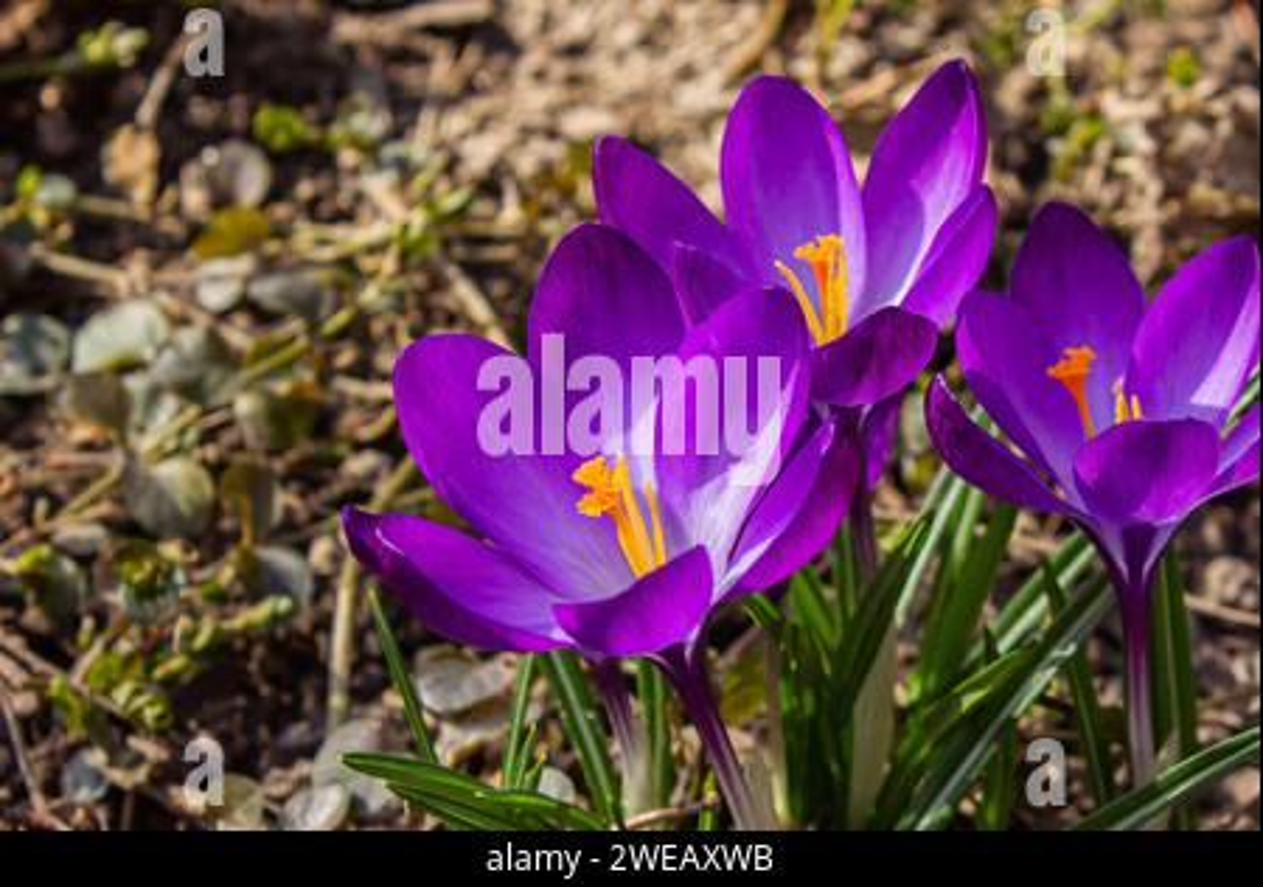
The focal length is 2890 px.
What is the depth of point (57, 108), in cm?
53.4
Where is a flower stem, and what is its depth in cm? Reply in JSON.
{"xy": [874, 683], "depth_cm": 36.5}
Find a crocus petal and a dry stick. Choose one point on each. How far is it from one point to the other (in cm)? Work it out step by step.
Crocus petal: at (731, 416), depth ≈ 33.0 cm
Dry stick: at (352, 604), depth ≈ 44.0 cm
Offset in the image plane ≈ 6.1 cm
Depth offset = 44.0 - 33.0 = 11.0 cm
Total distance = √(offset in the image plane² + depth offset²) = √(6.1² + 11.0²) = 12.6 cm
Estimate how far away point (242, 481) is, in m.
0.44
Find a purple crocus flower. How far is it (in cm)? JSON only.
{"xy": [618, 495], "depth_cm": 33.0}
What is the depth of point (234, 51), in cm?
54.8
